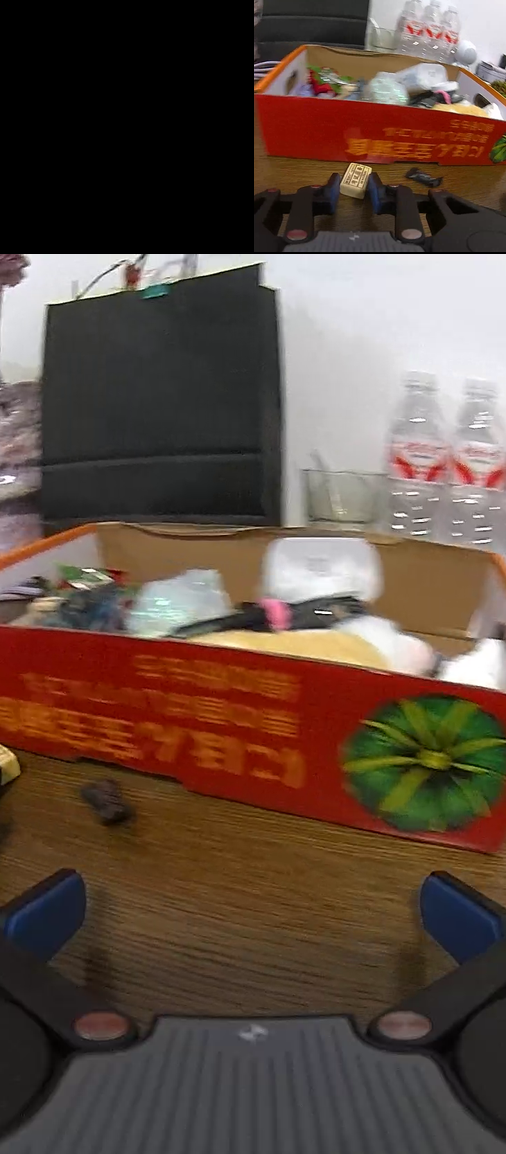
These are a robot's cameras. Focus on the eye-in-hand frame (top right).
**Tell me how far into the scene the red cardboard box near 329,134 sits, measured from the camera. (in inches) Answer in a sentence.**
The range from the camera to the red cardboard box near 329,134 is 6.5 in.

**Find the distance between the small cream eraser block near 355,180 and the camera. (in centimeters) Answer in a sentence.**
In this image, the depth of the small cream eraser block near 355,180 is roughly 15.1 cm.

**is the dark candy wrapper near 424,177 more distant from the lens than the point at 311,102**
yep

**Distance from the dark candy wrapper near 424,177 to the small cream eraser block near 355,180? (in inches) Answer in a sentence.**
Measured in 3D, the distance from the small cream eraser block near 355,180 to the dark candy wrapper near 424,177 is 2.9 in.

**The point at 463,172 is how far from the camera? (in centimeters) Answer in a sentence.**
In camera coordinates, the point at 463,172 has a depth of 20.9 cm.

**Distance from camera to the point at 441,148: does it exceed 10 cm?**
yep

